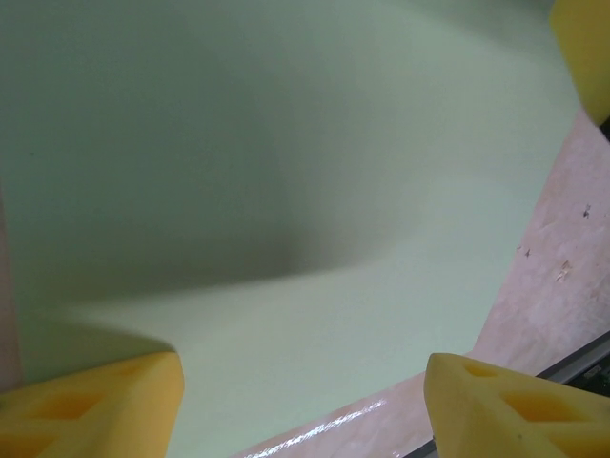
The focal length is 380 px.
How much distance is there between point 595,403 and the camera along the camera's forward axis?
0.065 metres

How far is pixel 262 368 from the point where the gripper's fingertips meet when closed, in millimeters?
24

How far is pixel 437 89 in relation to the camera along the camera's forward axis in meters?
0.106

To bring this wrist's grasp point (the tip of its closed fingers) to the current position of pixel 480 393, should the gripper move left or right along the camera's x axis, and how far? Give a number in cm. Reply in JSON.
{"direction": "right", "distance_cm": 3.3}

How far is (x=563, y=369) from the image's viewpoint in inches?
13.76

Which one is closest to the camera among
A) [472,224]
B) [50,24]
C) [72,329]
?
[50,24]

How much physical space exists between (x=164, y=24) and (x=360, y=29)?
44mm

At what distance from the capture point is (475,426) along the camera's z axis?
0.068 m

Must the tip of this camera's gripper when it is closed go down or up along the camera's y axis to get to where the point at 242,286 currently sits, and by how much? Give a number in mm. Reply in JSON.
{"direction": "up", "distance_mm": 20}

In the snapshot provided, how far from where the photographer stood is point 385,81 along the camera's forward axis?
0.094m

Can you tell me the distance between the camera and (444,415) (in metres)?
0.082

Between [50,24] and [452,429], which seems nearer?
[50,24]

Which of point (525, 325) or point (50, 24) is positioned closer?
point (50, 24)

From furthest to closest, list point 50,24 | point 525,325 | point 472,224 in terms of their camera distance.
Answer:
1. point 525,325
2. point 472,224
3. point 50,24

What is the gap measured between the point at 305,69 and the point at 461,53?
0.053 meters

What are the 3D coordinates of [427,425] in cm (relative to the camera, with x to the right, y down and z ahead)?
(7.2, 10.8, 20.8)

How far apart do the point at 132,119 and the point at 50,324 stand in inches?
1.71

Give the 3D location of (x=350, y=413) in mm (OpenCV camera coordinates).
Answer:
(21, 75, 155)

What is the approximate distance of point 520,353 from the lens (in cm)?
25.1

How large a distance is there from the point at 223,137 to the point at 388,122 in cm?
4.7

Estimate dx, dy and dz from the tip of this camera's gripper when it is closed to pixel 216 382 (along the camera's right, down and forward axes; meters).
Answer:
(-0.024, 0.008, 0.011)

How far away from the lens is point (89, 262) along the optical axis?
0.072 metres

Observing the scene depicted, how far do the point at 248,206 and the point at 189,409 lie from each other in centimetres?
6.0

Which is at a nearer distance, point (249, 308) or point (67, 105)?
point (67, 105)

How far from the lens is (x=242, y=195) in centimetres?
8.5

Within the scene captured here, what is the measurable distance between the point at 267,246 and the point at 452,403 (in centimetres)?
5.4

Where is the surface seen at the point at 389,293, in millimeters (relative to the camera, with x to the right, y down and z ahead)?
(32, 22, 134)
